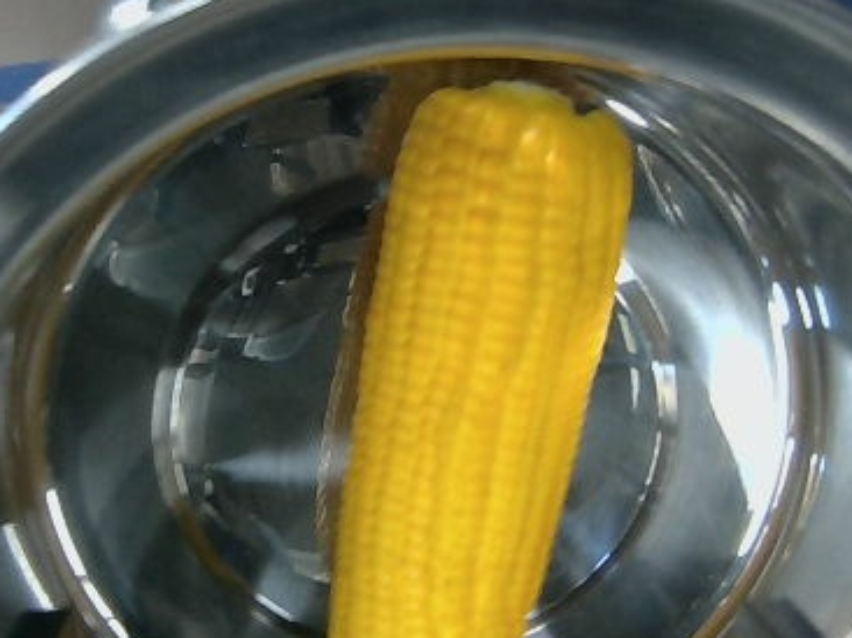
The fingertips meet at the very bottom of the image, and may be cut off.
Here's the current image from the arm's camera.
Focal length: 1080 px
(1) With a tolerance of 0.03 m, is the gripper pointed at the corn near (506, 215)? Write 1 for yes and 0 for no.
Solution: 0
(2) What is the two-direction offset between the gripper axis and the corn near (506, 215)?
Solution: right: 0.025 m, then up: 0.058 m
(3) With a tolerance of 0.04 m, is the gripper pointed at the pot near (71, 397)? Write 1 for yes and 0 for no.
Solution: 0
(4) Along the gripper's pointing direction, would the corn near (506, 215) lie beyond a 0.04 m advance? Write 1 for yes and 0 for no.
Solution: 1
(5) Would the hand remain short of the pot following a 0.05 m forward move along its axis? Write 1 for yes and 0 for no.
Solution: 1
